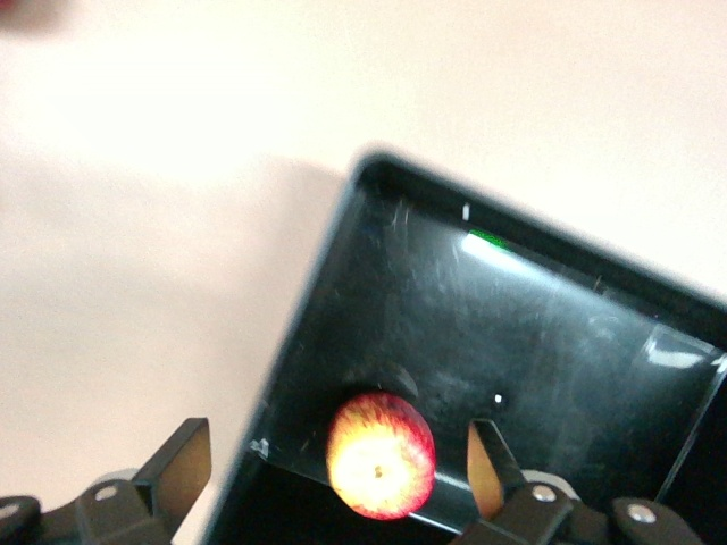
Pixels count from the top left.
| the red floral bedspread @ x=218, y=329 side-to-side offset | no red floral bedspread in this image |
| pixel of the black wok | not visible |
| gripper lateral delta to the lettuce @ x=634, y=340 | no lettuce in this image |
